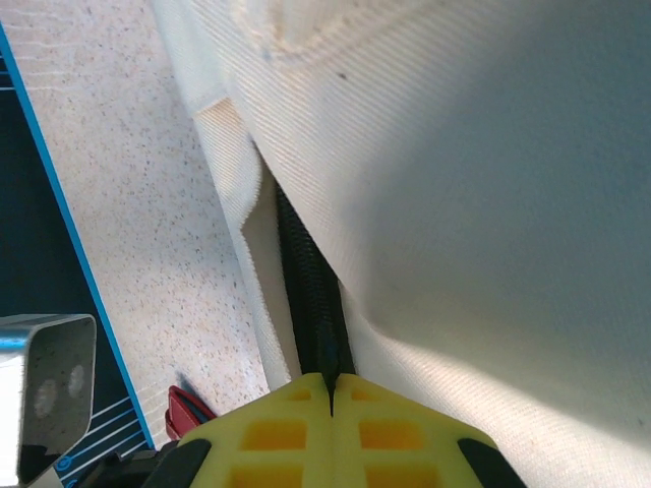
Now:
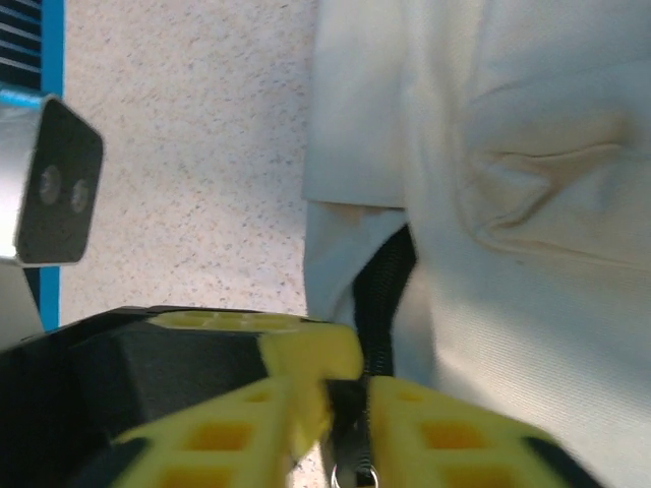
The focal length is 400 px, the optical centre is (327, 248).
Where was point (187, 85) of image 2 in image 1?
[95, 34]
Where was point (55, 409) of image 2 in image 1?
out of view
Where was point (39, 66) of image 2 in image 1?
[9, 84]
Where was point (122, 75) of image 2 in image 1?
[53, 55]
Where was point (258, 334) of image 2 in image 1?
moved
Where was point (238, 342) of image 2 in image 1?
moved
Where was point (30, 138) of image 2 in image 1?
moved
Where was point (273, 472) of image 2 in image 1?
on the gripper
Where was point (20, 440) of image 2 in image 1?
out of view
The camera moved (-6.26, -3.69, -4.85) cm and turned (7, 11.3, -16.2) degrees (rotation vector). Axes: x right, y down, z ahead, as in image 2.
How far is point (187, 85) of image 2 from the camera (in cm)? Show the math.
Same point in image 1: (95, 34)
Lens distortion: small
Corrected for the turn = (95, 34) rotated by (-7, -11.3, 16.2) degrees = (68, 2)
Parallax in x = 68 - 187 = -119 px
Pixels from centre = 68 - 327 = -259 px
Depth = (focal length * move right - pixels from centre * move ahead) / parallax = (400 * (-6.26) - (-259) * (-4.85)) / (-119) = (-2504 - 1256.15) / (-119) = -3760.15 / (-119) = 31.6 cm
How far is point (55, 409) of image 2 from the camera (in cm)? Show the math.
Same point in image 1: out of view, so can't triangulate
Depth ~ 9.4 cm
